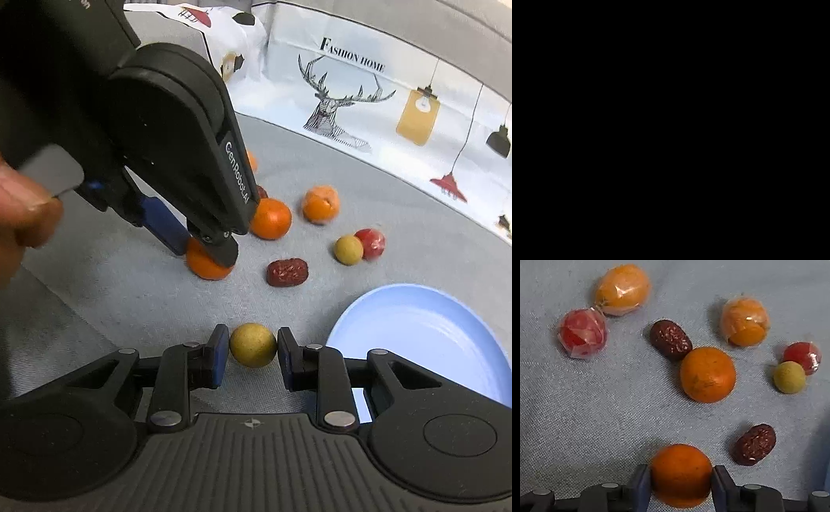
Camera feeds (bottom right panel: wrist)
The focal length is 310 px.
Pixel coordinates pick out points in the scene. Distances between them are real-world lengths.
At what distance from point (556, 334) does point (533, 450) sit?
82mm

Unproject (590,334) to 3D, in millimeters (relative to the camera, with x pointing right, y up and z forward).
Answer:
(-51, 31, 185)

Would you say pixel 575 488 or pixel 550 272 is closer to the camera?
pixel 575 488

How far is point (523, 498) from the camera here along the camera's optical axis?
0.089m

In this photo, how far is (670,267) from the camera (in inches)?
10.45

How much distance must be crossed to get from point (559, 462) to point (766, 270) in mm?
274

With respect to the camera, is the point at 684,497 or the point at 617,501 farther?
the point at 684,497

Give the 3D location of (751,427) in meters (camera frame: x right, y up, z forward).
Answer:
(0.055, -0.029, 0.221)

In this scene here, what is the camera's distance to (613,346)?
0.702 feet

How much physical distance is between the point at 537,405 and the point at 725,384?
120 millimetres

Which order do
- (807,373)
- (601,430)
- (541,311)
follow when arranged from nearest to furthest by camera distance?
(601,430)
(541,311)
(807,373)

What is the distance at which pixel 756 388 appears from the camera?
23.9 cm

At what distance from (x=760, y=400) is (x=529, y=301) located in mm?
189

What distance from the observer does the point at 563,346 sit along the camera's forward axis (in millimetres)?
201

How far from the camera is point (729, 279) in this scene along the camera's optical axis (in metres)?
0.283

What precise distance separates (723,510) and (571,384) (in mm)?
128

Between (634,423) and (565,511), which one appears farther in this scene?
(634,423)

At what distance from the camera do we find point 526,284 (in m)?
0.212

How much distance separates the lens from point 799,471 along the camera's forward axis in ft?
0.706

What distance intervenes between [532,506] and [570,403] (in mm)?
105

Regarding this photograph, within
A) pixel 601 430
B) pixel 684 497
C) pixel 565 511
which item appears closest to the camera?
pixel 565 511

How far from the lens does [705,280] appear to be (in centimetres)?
27.1

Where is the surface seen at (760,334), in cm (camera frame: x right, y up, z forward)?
(6.6, 4.1, 23.5)
